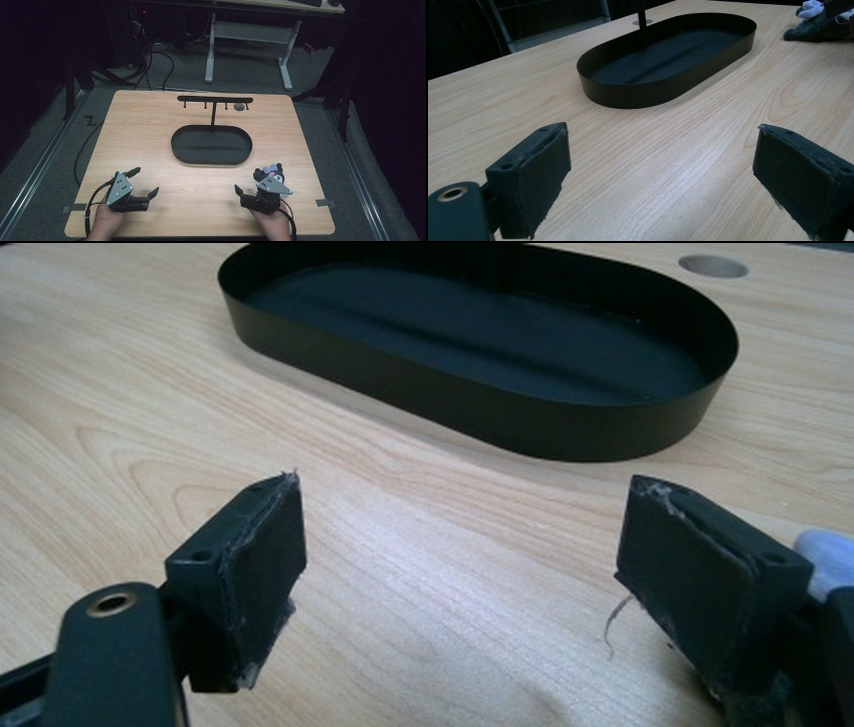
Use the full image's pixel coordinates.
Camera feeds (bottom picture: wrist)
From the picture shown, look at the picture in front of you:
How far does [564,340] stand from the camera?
0.836ft

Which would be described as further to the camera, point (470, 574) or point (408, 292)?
point (408, 292)

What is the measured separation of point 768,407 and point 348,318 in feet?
0.778

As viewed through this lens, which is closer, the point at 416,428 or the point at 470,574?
the point at 470,574

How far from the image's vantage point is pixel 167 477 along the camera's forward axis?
0.601ft

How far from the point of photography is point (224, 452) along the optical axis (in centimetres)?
19.3

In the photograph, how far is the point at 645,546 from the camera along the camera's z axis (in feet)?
0.278

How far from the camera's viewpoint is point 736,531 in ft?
0.225

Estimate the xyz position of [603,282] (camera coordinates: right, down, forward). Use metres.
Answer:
(0.109, -0.124, 0.268)

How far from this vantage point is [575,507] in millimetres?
168

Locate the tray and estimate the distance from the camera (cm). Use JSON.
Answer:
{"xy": [484, 415], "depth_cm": 18.6}

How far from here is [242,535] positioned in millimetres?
73

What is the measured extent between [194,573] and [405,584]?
0.088 meters

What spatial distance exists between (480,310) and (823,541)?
0.226 metres

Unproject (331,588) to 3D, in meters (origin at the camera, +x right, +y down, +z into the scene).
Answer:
(-0.031, 0.035, 0.145)

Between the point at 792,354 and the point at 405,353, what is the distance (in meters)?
0.220

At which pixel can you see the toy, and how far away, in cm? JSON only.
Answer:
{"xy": [828, 549], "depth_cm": 10.7}

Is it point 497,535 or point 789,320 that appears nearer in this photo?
point 497,535

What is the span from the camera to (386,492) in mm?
176
